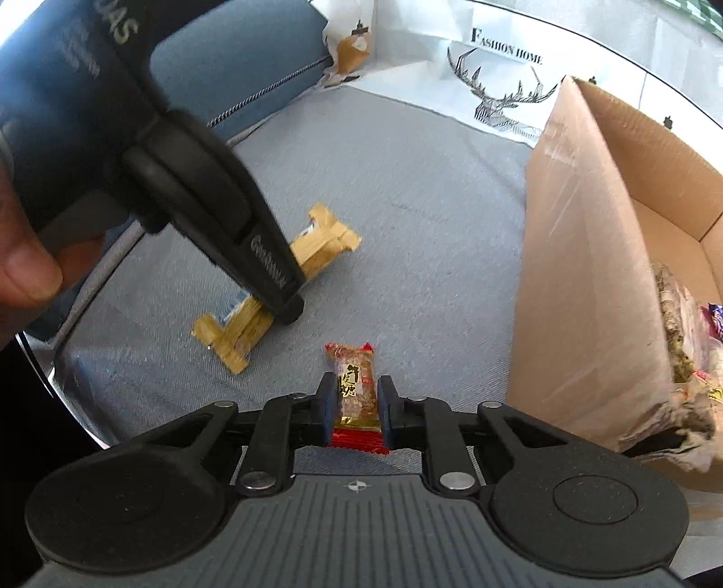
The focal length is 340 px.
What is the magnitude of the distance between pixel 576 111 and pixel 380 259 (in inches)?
7.55

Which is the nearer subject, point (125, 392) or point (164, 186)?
point (164, 186)

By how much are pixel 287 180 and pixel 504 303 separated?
0.681ft

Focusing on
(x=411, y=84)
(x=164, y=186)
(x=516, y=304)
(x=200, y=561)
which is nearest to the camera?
(x=200, y=561)

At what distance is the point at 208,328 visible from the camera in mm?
178

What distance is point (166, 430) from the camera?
0.236ft

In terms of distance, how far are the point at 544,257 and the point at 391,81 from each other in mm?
383

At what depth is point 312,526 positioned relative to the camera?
0.045 metres

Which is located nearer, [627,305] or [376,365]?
[627,305]

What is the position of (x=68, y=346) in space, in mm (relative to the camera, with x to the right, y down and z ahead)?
(-213, 32, 179)

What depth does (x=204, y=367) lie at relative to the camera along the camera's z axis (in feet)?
0.599

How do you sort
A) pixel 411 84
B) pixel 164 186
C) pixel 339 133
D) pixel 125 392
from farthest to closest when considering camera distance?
pixel 411 84 → pixel 339 133 → pixel 125 392 → pixel 164 186

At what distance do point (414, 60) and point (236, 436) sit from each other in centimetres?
58.9

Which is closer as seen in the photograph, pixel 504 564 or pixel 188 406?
pixel 504 564

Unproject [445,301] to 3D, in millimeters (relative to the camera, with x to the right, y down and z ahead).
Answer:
(59, -1, 219)

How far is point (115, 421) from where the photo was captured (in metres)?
0.167

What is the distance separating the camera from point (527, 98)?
430 millimetres

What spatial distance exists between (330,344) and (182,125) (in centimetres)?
14.7

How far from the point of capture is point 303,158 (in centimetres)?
30.4

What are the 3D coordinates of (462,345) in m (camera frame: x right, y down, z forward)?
(0.066, 0.027, 0.204)

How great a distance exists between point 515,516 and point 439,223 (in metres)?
0.243

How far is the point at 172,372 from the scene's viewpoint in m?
0.179

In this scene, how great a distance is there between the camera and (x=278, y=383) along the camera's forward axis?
0.186 metres
